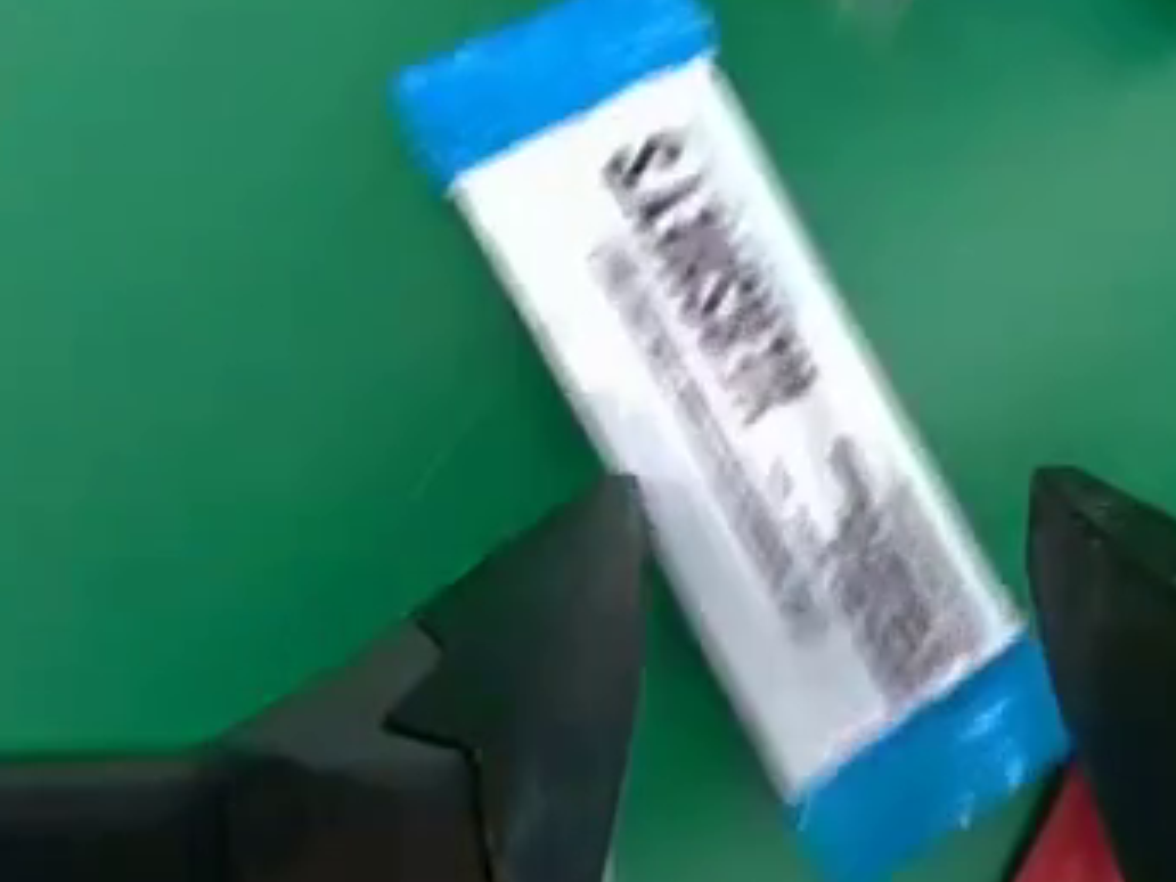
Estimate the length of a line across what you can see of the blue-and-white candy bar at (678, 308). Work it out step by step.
Actual size ≈ 9.4 cm
Opposite edges: (528, 19), (950, 829)
Size in pixels = √((950 − 528)² + (829 − 19)²) = 913 px
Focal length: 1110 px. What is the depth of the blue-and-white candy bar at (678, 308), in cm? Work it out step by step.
Depth = focal length × actual size / size in pixels = 1110 × 9.4 / 913 = 11.4 cm
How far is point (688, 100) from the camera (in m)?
0.116
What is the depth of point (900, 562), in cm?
11.4
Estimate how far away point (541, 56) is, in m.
0.115
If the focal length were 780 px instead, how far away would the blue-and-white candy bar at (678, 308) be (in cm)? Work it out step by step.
Depth = focal length × actual size / size in pixels = 780 × 9.4 / 913 = 8.0 cm
